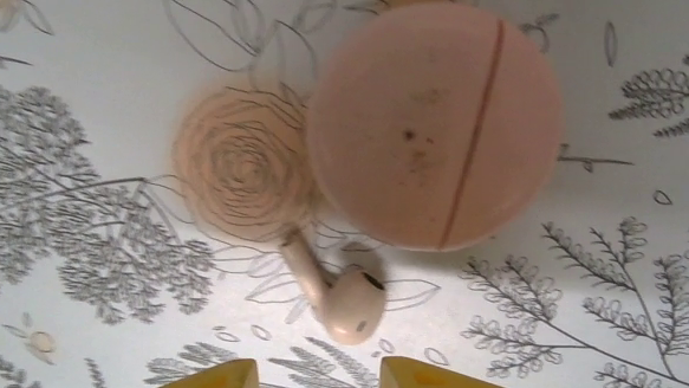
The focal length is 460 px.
shift to point the jaws at the closed pink puck = 2.1 centimeters right; 4.9 centimeters up
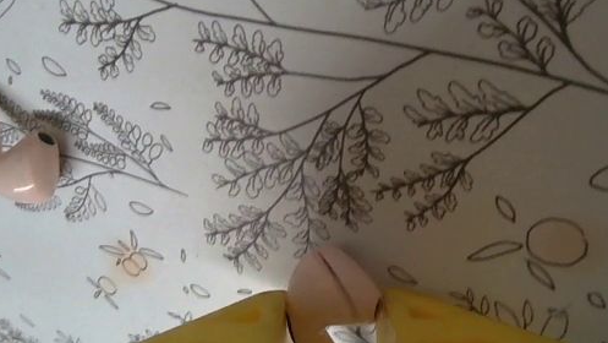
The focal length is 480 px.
shift to point the jaws at the pink earbud at (332, 292) = 0.1 centimeters left; 0.8 centimeters up
